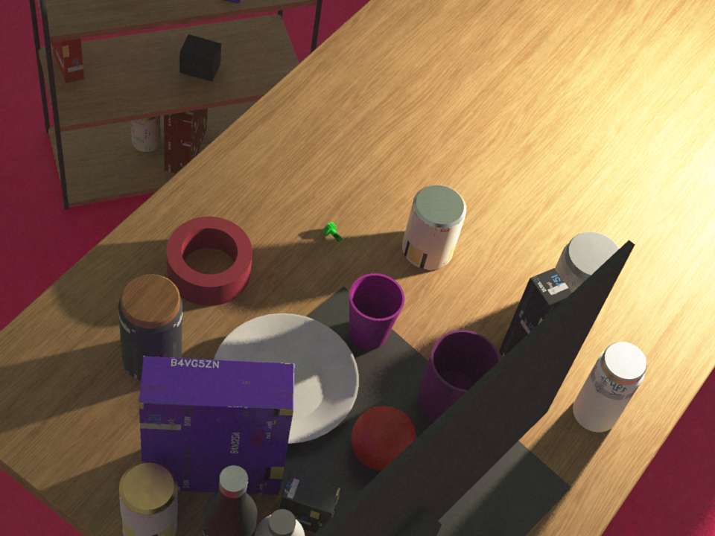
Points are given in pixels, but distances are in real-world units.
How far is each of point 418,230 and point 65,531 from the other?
1.12m

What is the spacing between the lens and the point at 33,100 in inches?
120.40

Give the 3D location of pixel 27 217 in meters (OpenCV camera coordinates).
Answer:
(-0.739, -0.113, 2.871)

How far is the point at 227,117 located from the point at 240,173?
1230mm

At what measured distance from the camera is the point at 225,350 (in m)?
1.68

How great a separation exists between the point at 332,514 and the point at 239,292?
0.36m

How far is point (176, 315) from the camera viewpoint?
1.57 meters

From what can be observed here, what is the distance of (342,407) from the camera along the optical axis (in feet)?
5.45

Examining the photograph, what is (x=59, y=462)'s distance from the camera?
159.3 centimetres

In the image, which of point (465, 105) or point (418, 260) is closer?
point (418, 260)

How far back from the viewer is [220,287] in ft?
5.62

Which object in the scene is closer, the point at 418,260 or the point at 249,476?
the point at 249,476

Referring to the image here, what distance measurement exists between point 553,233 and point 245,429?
0.64m

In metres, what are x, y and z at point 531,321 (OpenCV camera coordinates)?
(0.223, 0.068, 1.643)

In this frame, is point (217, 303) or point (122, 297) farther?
point (217, 303)

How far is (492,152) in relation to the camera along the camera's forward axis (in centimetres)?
195.7

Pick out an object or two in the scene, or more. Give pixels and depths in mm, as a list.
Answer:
- can (148, 500): 1451 mm
- bottle (230, 506): 1384 mm

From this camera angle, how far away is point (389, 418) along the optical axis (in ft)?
5.24
